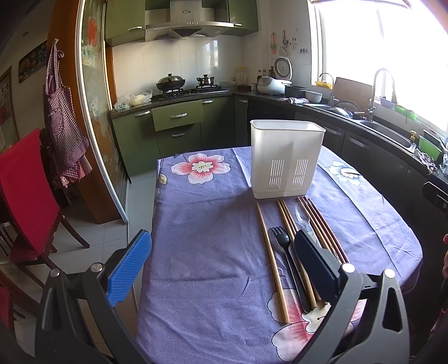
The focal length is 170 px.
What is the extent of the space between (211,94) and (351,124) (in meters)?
1.35

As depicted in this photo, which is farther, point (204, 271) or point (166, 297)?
point (204, 271)

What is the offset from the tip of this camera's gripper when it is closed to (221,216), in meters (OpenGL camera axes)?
(0.000, -0.028, -0.205)

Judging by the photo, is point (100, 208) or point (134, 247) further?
point (100, 208)

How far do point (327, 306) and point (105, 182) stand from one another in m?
1.31

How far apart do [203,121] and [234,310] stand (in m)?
1.75

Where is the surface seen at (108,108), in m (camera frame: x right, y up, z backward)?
(-1.136, 0.757, -1.322)

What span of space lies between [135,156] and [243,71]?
1809 millimetres

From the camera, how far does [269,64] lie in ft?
5.39

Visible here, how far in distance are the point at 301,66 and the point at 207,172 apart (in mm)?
1684

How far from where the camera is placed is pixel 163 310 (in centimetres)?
18.3

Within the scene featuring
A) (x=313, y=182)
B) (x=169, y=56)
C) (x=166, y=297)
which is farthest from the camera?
(x=169, y=56)

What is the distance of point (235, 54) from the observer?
1919 mm

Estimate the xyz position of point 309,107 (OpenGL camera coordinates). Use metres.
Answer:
(0.562, 0.495, -0.937)

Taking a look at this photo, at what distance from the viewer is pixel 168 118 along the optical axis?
146.2 centimetres

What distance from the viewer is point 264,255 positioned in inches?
10.12

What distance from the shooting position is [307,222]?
30.6cm

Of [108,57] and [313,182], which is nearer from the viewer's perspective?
[313,182]

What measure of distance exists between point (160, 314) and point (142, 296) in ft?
0.13

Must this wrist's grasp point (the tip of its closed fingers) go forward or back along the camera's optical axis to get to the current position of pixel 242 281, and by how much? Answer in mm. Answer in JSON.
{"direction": "forward", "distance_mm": 92}

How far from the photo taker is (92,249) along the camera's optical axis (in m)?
1.01

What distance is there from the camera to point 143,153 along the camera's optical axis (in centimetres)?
164.3

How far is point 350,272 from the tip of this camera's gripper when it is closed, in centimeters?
9.6

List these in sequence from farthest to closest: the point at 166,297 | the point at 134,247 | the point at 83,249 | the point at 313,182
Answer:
the point at 83,249 → the point at 313,182 → the point at 166,297 → the point at 134,247

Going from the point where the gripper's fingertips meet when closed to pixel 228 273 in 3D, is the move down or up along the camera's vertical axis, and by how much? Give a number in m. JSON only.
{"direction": "down", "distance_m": 0.099}

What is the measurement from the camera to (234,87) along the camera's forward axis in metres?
2.08

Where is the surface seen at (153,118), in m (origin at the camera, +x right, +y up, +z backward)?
(-0.623, 0.591, -1.389)
